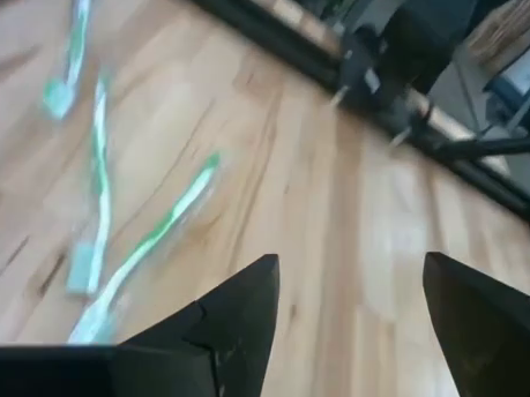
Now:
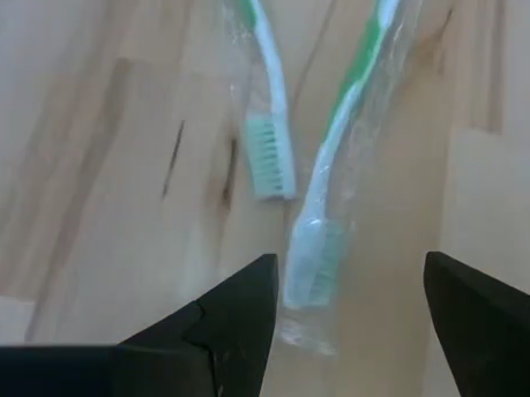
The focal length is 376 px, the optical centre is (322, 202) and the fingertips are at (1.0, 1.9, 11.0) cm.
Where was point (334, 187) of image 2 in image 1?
[119, 295]
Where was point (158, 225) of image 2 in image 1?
out of view
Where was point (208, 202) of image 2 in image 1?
[27, 290]
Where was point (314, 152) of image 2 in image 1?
[113, 272]
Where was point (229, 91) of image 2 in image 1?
[70, 226]
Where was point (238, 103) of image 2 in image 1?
[73, 235]
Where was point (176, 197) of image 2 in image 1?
[4, 282]
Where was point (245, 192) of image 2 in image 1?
[57, 289]
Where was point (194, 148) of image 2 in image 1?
[31, 254]
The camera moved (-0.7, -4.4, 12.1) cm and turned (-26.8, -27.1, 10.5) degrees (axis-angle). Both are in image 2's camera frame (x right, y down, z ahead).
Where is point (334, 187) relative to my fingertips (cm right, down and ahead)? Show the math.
In image 1: (119, 295)
Lens distortion: small
With the camera's turn undone = (119, 295) rotated by (26.8, 27.1, -10.5) degrees = (319, 129)
Shift in y = 129 - 187 = -58 px
Pixels from centre = 129 - 202 = -73 px
Depth = (focal length * move down - pixels from centre * move ahead) / shift = (376 * (-4.4) - (-73) * 12.1) / (-58) = (-1654.4 - (-883.3)) / (-58) = -771.1 / (-58) = 13.3 cm
Right of the camera = (x - centre x) * depth / focal length = (334 - 322) * 13.3 / 376 = 0.4 cm
Down from the camera = (y - centre y) * depth / focal length = (187 - 202) * 13.3 / 376 = -0.5 cm
Offset = (right, down, depth) - fingertips = (0.4, -0.5, 13.3) - (1.0, 1.9, 11.0) = (-0.6, -2.4, 2.3) cm
Would the fingertips close on that exact spot? no
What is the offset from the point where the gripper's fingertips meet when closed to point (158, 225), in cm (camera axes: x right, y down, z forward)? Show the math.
In image 1: out of view, so can't triangulate
Depth by eye: about 13.1 cm
Right of the camera = (x - centre x) * depth / focal length = (158 - 322) * 13.1 / 376 = -5.7 cm
Down from the camera = (y - centre y) * depth / focal length = (225 - 202) * 13.1 / 376 = 0.8 cm
Offset = (right, down, depth) - fingertips = (-5.7, 0.8, 13.1) - (1.0, 1.9, 11.0) = (-6.7, -1.1, 2.1) cm
Would the fingertips close on that exact spot? no
